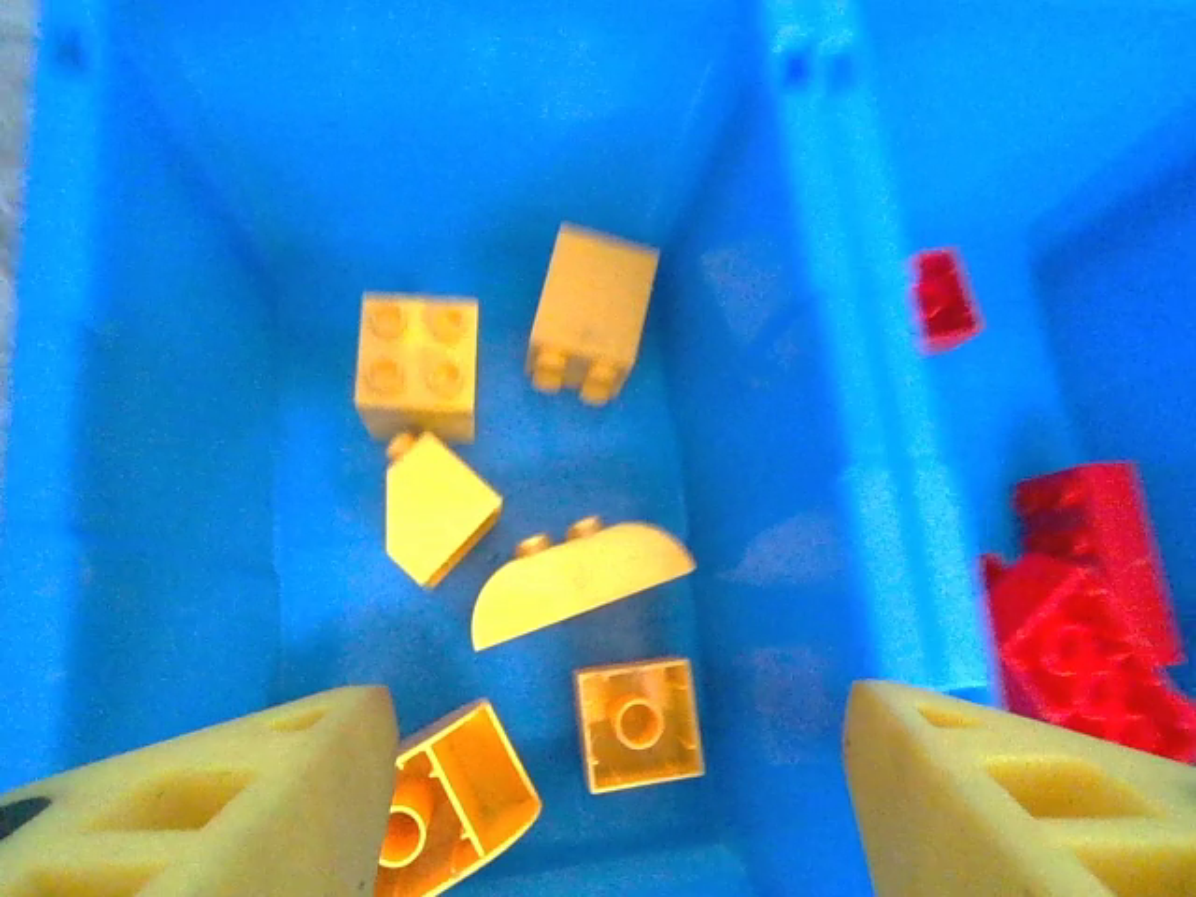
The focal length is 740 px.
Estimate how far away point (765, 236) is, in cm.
16.4
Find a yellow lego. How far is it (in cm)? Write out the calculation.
Location: (591, 313)
Opposite edges: (572, 387), (613, 237)
Apparent size = sqrt((613 - 572)^2 + (387 - 237)^2) = 156 px
Actual size: about 4.8 cm
Depth = focal length * actual size / apparent size = 740 * 4.8 / 156 = 22.8 cm
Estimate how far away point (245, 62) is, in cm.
16.7
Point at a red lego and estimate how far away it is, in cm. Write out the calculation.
Location: (948, 313)
Opposite edges: (936, 249), (955, 346)
Apparent size = sqrt((955 - 936)^2 + (346 - 249)^2) = 99 px
Actual size: about 3.5 cm
Depth = focal length * actual size / apparent size = 740 * 3.5 / 99 = 26.2 cm
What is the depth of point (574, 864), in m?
0.212
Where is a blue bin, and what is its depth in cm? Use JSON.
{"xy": [251, 163], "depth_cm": 19.4}
